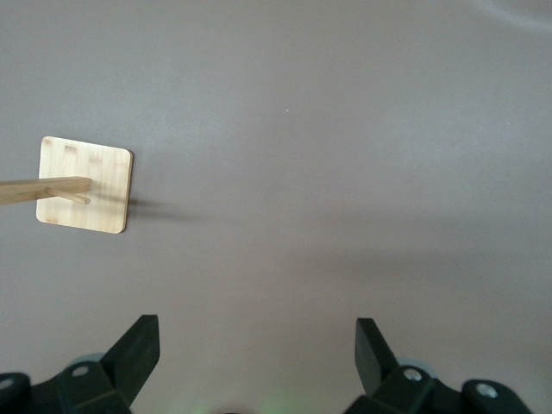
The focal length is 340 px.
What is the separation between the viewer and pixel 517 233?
2.226 feet

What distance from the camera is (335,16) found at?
0.611m

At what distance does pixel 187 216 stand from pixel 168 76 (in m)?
0.260

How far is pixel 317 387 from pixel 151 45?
0.746 metres

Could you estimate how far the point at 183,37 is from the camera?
602 mm

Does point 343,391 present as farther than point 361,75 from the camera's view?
Yes

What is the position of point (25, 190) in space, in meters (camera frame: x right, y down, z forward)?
(-0.331, -0.027, 0.433)

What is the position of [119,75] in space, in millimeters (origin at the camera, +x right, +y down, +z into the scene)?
(-290, -247, 605)

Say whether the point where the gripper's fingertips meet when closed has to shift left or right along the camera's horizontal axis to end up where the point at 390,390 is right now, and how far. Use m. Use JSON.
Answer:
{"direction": "right", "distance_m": 0.045}

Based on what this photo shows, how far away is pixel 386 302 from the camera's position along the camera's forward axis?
68.1 centimetres

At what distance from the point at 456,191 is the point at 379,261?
0.208m

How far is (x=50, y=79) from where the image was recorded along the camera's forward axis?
1.968 feet

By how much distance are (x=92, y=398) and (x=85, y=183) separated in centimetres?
59.1

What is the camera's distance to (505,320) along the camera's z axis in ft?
2.293

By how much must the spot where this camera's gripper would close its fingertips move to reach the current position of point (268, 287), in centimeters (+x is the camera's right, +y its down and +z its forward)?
(-1.0, 9.1, 50.2)

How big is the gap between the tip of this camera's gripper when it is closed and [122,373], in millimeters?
64

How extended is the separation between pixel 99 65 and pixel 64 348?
1.809ft

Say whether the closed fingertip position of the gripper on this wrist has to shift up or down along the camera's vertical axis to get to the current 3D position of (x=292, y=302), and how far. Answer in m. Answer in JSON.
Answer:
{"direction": "down", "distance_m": 0.122}

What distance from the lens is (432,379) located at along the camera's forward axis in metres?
0.104

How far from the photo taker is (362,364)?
13.7cm

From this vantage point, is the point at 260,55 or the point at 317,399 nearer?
the point at 260,55

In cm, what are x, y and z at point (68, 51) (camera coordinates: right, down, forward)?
(-37.8, -28.7, 59.5)

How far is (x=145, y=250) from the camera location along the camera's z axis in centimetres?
64.6

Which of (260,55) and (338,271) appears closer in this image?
(260,55)

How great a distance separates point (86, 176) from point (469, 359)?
0.855 m
